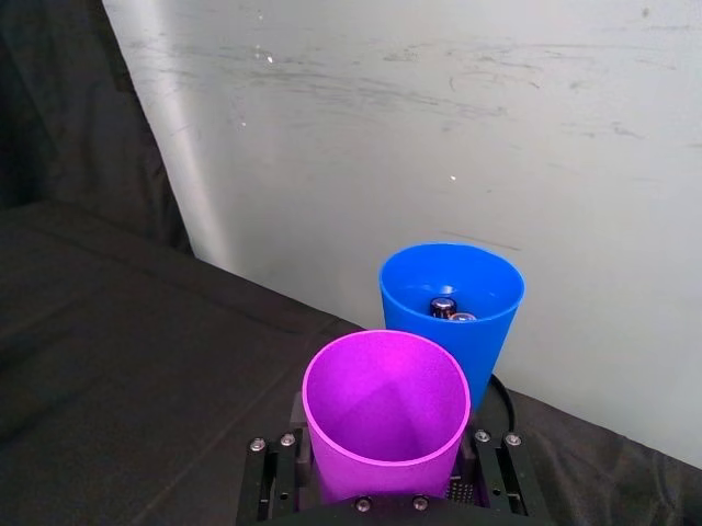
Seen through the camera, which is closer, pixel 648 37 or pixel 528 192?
pixel 648 37

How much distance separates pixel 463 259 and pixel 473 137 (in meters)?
0.40

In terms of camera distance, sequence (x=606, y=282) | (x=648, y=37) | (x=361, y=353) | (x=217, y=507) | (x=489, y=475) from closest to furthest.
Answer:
(x=489, y=475), (x=361, y=353), (x=217, y=507), (x=648, y=37), (x=606, y=282)

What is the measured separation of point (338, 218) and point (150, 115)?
0.46 metres

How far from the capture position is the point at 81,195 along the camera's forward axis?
78.0 cm

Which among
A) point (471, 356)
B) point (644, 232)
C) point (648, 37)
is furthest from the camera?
point (644, 232)

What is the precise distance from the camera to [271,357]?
396 millimetres

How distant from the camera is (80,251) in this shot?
564 mm

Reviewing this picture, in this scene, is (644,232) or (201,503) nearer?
(201,503)

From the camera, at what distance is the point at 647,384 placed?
0.62 meters

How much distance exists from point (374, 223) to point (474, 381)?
21.95 inches

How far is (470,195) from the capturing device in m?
0.61

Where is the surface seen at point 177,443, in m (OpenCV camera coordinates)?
(-0.132, 0.138, 0.328)

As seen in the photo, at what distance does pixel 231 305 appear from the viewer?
0.46 meters

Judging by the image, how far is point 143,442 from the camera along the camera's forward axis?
33.0cm

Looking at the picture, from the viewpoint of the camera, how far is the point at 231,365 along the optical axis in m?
0.39

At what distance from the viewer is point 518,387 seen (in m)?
0.76

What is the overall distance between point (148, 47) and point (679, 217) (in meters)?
0.90

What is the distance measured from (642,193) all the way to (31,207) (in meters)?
0.87

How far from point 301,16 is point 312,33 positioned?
2.7cm

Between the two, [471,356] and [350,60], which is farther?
[350,60]

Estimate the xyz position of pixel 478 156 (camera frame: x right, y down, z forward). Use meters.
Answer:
(0.172, -0.144, 0.578)

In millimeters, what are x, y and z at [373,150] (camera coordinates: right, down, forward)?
(36, -174, 663)
